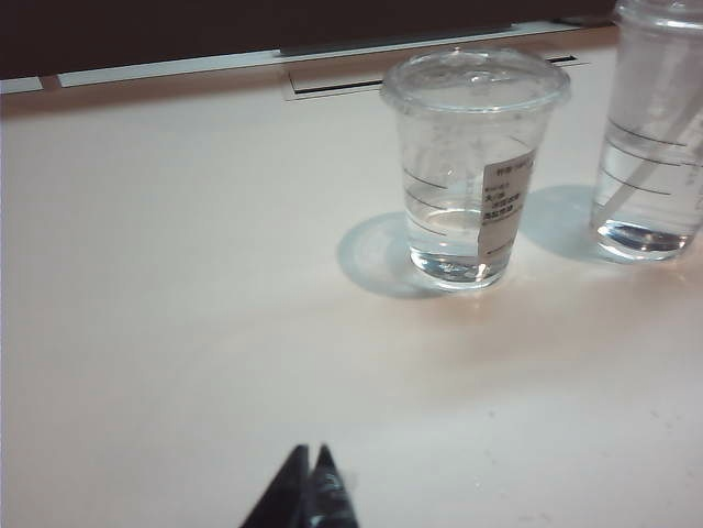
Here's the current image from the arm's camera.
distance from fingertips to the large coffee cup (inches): 10.8
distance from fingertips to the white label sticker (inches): 8.2
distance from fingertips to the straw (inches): 10.9
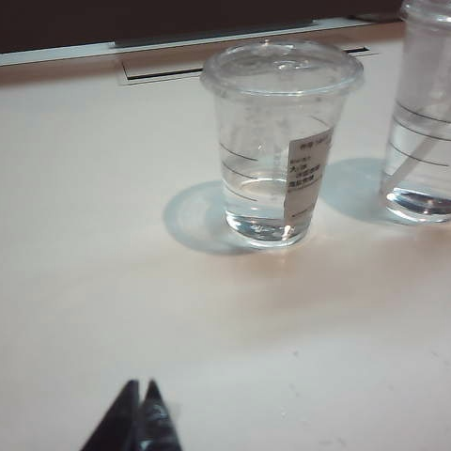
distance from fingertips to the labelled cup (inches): 7.5
